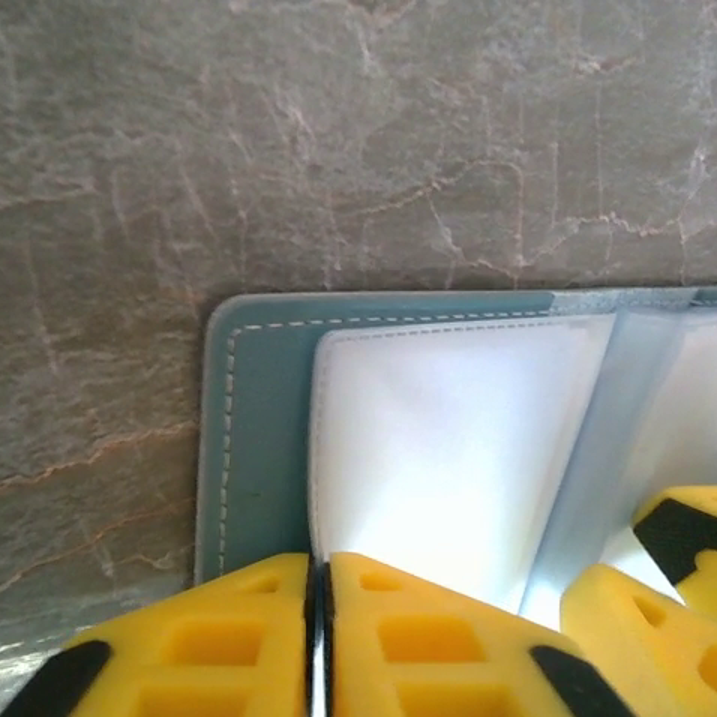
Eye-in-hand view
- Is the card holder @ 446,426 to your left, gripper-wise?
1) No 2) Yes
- 1
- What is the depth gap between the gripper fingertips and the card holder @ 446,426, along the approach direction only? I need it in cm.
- 1.5 centimetres
